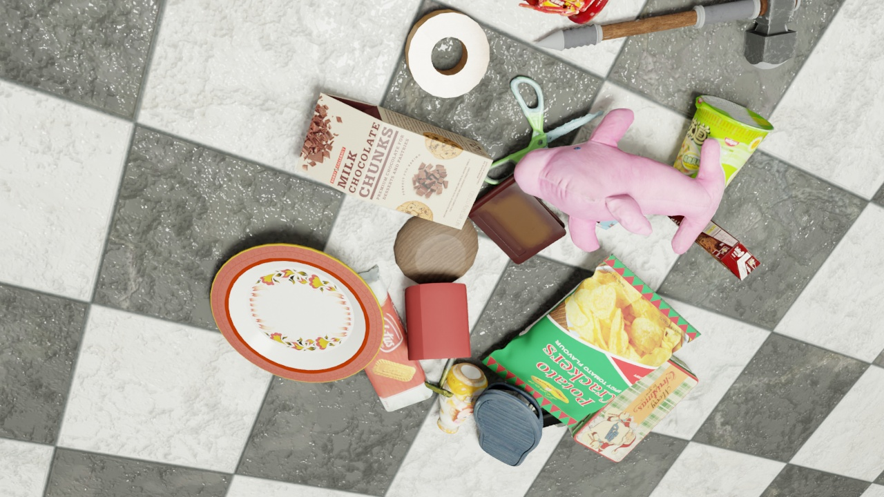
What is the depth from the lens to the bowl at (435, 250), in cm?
84.5
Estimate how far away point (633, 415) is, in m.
1.012
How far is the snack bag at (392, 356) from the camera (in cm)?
89.4
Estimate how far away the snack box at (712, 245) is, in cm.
84.9
